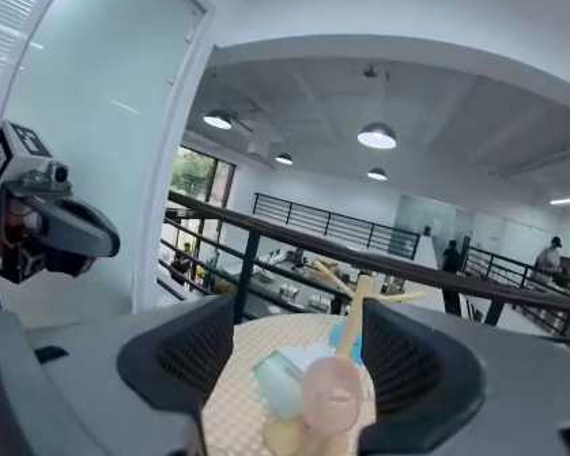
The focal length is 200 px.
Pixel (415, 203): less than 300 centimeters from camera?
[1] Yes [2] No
2
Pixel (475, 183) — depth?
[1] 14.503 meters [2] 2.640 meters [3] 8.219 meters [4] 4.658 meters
4
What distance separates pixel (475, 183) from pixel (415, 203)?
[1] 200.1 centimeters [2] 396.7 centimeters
1
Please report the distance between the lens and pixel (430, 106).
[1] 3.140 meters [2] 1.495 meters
1
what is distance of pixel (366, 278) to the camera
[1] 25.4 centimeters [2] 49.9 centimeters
1
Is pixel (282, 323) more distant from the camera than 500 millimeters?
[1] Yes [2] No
1
